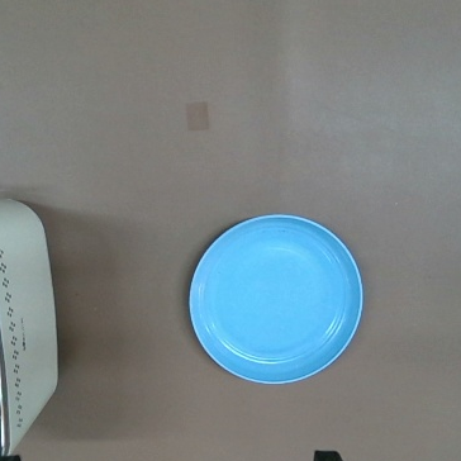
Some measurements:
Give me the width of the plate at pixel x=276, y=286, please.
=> Maybe 199 mm.
